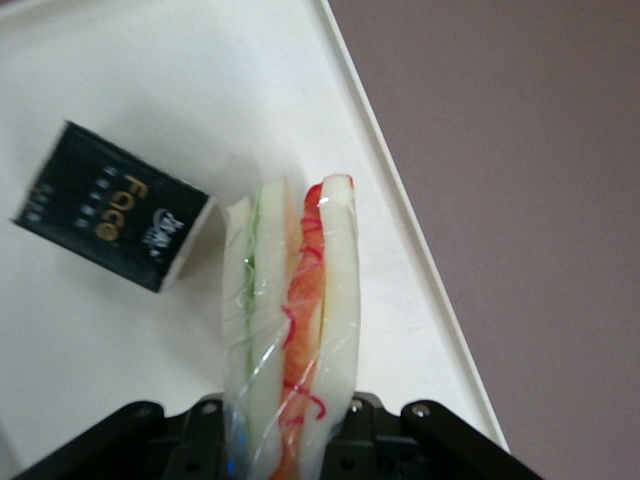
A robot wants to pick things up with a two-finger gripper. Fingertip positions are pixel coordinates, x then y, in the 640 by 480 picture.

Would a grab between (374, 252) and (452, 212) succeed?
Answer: Yes

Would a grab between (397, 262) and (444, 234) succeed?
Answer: Yes

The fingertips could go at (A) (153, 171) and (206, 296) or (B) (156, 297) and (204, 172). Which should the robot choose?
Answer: B

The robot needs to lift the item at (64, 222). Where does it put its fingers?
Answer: [[95, 274], [164, 145]]

